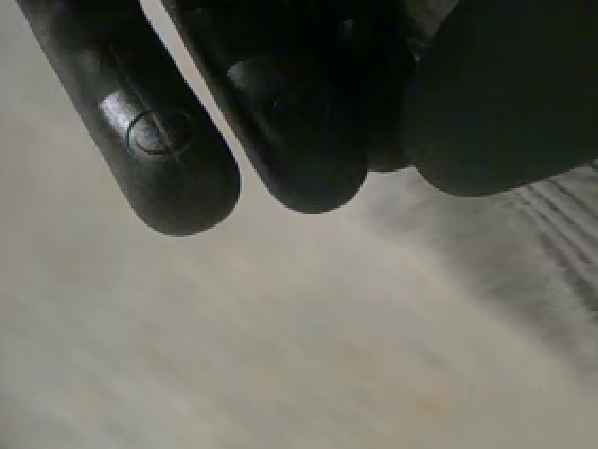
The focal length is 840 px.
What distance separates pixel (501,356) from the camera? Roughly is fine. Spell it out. Five hundred ninety millimetres
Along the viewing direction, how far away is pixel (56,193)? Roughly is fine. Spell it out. Eight hundred eighty millimetres
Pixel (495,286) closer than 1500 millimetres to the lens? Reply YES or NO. YES
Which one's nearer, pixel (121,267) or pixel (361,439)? Pixel (361,439)
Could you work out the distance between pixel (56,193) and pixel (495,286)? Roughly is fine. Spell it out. Four hundred eighty millimetres
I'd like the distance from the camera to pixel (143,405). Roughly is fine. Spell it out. Seven hundred forty-one millimetres
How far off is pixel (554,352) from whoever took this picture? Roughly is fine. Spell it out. Five hundred seventy-one millimetres
